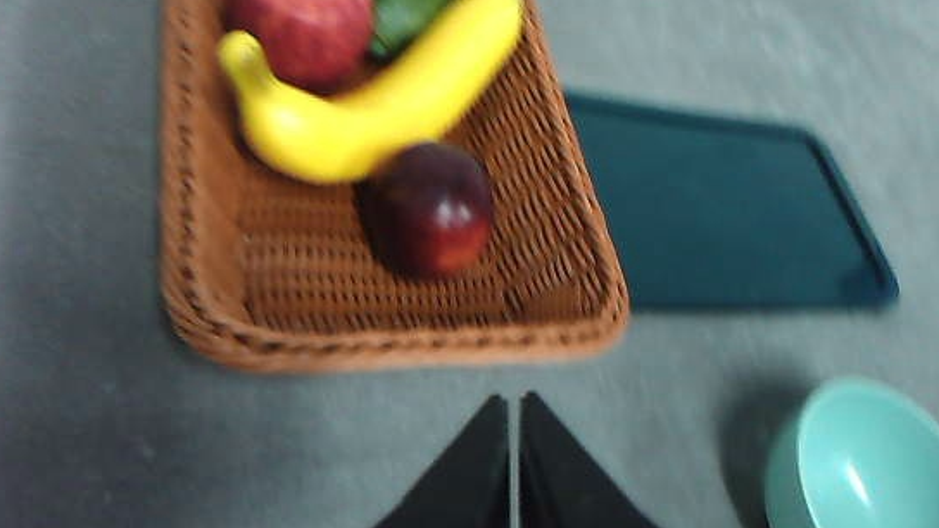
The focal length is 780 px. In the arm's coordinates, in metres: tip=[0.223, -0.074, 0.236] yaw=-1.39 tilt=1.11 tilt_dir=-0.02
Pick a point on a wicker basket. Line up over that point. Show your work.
Wicker basket: at (209, 314)
Spot straight below the gripper: below the picture
Error right in the picture ≈ -0.056 m
Error up in the picture ≈ 0.097 m
Picture right, in the arm's axes = (cos(yaw), sin(yaw)) = (cos(-1.39), sin(-1.39)) = (0.180, -0.984)
Picture up, in the arm's axes = (-sin(yaw), cos(yaw)) = (0.984, 0.180)
Move = error right * picture right + error up * picture up = -0.056 * (0.180, -0.984) + 0.097 * (0.984, 0.180) = (0.085, 0.073) m
Target = tip + move = (0.223, -0.074) + (0.085, 0.073) = (0.308, -0.001) m
Distance to move = sqrt(0.085^2 + 0.073^2) = 0.112 m
Already lined up (within 0.02 m)? 0.112 >= 0.02, so no
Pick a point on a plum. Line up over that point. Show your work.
Plum: at (434, 206)
Spot straight below the gripper: below the picture
Error right in the picture ≈ 0.019 m
Error up in the picture ≈ 0.171 m
Picture right, in the arm's axes = (cos(yaw), sin(yaw)) = (cos(-1.39), sin(-1.39)) = (0.180, -0.984)
Picture up, in the arm's axes = (-sin(yaw), cos(yaw)) = (0.984, 0.180)
Move = error right * picture right + error up * picture up = 0.019 * (0.180, -0.984) + 0.171 * (0.984, 0.180) = (0.172, 0.012) m
Target = tip + move = (0.223, -0.074) + (0.172, 0.012) = (0.395, -0.062) m
Distance to move = sqrt(0.172^2 + 0.012^2) = 0.172 m
Already lined up (within 0.02 m)? 0.172 >= 0.02, so no
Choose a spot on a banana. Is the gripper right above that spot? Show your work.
Banana: at (382, 99)
Spot straight below the gripper: below the picture
Error right in the picture ≈ -0.010 m
Error up in the picture ≈ 0.237 m
Picture right, in the arm's axes = (cos(yaw), sin(yaw)) = (cos(-1.39), sin(-1.39)) = (0.180, -0.984)
Picture up, in the arm's axes = (-sin(yaw), cos(yaw)) = (0.984, 0.180)
Move = error right * picture right + error up * picture up = -0.010 * (0.180, -0.984) + 0.237 * (0.984, 0.180) = (0.231, 0.052) m
Target = tip + move = (0.223, -0.074) + (0.231, 0.052) = (0.454, -0.022) m
Distance to move = sqrt(0.231^2 + 0.052^2) = 0.237 m
Lined up (within 0.02 m)? 0.237 >= 0.02, so no
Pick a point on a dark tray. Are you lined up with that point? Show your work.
Dark tray: at (727, 209)
Spot straight below the gripper: below the picture
Error right in the picture ≈ 0.236 m
Error up in the picture ≈ 0.294 m
Picture right, in the arm's axes = (cos(yaw), sin(yaw)) = (cos(-1.39), sin(-1.39)) = (0.180, -0.984)
Picture up, in the arm's axes = (-sin(yaw), cos(yaw)) = (0.984, 0.180)
Move = error right * picture right + error up * picture up = 0.236 * (0.180, -0.984) + 0.294 * (0.984, 0.180) = (0.332, -0.179) m
Target = tip + move = (0.223, -0.074) + (0.332, -0.179) = (0.555, -0.253) m
Distance to move = sqrt(0.332^2 + (-0.179)^2) = 0.377 m
Lined up (within 0.02 m)? 0.377 >= 0.02, so no
